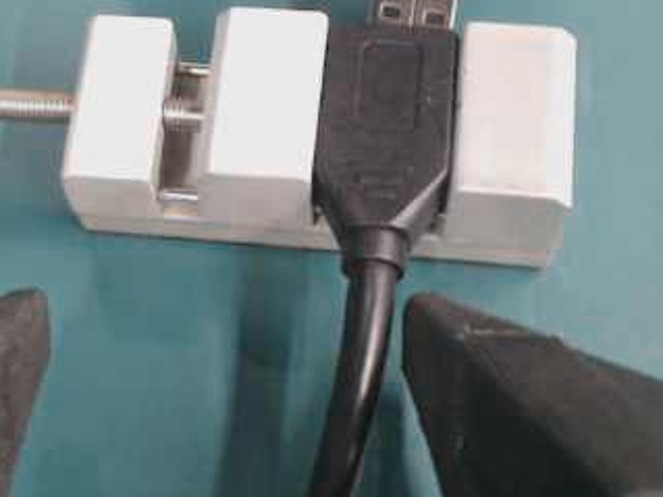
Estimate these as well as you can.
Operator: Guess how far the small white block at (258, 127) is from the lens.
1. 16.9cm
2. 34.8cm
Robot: 1. 16.9cm
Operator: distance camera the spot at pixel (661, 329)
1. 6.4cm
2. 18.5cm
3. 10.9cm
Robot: 2. 18.5cm
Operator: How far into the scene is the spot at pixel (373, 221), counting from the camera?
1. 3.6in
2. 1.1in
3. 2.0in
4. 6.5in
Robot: 4. 6.5in
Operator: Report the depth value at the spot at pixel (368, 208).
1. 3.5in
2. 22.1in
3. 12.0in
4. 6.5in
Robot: 4. 6.5in
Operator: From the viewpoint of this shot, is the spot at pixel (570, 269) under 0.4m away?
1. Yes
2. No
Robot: 1. Yes
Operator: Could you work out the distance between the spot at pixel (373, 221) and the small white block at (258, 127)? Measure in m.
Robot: 0.019m
